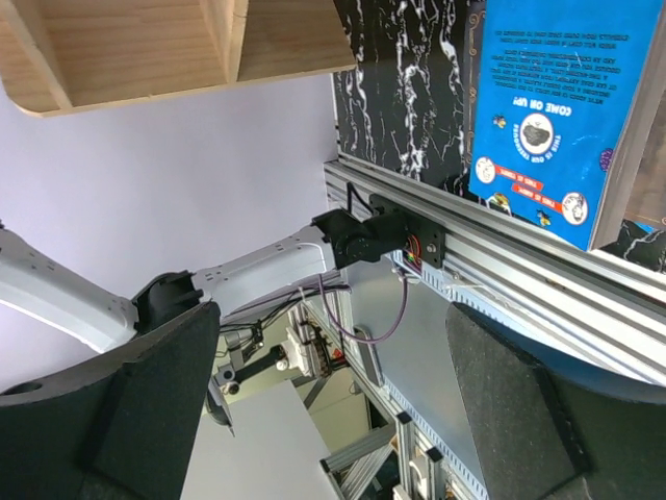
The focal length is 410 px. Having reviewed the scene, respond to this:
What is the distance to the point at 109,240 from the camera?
763 millimetres

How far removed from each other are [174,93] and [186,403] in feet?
1.788

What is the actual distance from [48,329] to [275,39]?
2.261ft

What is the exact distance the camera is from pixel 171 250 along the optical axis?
0.826 meters

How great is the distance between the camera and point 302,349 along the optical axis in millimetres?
1565

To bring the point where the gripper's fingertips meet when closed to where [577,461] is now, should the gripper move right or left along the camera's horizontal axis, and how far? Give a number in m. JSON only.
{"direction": "right", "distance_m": 0.043}

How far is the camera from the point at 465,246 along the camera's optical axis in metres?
0.550

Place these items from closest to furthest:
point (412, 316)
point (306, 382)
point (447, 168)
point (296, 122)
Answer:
point (447, 168)
point (412, 316)
point (296, 122)
point (306, 382)

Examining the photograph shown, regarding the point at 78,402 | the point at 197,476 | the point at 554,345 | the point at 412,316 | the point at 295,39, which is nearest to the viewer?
the point at 78,402

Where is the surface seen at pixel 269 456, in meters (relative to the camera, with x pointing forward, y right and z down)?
(2.497, -0.420, 1.246)

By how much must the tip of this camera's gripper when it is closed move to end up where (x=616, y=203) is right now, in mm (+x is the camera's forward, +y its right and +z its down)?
(122, 189, -53)

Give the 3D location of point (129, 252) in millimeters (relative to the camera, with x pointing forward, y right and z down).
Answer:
(789, -404, -4)

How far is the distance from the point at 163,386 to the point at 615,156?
10.86 inches

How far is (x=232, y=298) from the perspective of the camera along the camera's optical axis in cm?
55.8

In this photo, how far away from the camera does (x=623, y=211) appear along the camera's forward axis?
27.8cm

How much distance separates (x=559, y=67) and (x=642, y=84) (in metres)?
0.055

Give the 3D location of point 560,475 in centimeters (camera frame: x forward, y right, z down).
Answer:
(7.5, 4.1, 4.1)

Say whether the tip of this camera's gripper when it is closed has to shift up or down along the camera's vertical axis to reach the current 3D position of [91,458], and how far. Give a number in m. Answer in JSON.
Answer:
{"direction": "down", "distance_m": 0.017}

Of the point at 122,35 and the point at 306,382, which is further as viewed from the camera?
the point at 306,382

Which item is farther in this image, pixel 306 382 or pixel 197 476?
pixel 306 382

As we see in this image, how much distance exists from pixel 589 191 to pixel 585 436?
0.821 ft

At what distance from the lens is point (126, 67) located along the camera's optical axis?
538 mm

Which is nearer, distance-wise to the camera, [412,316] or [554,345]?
[554,345]

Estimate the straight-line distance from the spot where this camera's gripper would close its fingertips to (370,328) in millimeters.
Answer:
816

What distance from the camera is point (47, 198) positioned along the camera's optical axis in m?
0.690

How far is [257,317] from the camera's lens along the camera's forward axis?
971mm

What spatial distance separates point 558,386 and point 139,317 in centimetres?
55.9
